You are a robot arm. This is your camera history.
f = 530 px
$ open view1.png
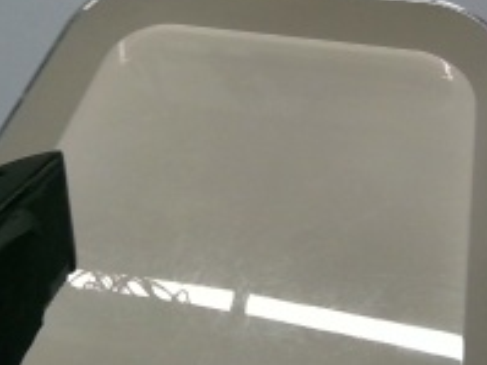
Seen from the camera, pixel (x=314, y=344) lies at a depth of 5.6 inches.
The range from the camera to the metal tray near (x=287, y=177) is 6.6 inches.
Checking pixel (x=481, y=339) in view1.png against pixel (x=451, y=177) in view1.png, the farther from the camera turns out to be pixel (x=451, y=177) in view1.png.
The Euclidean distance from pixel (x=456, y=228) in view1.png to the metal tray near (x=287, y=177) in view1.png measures 2.1 inches.
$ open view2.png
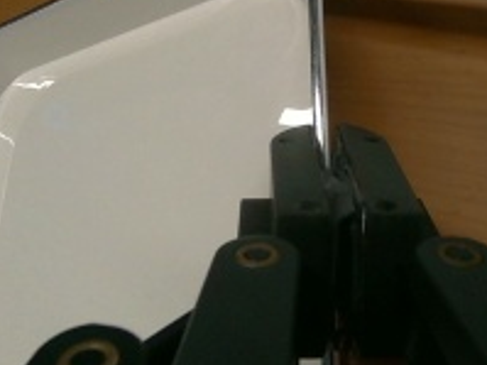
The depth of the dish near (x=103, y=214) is 6.6 inches.
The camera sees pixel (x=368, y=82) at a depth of 5.3 inches.
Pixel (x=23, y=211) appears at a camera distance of 7.4 inches.
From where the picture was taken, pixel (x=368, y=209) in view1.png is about 6.3 inches away.
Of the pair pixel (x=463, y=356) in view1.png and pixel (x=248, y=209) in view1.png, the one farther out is pixel (x=248, y=209) in view1.png.
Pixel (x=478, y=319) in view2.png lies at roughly 2.3 inches from the camera.
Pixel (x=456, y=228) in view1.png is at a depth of 6.0 inches.
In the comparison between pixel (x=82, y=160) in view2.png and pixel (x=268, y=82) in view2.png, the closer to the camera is pixel (x=268, y=82) in view2.png.
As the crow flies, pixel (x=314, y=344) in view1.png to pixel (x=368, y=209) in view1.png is 1.7 inches.
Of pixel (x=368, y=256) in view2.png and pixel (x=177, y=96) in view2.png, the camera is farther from pixel (x=177, y=96) in view2.png.
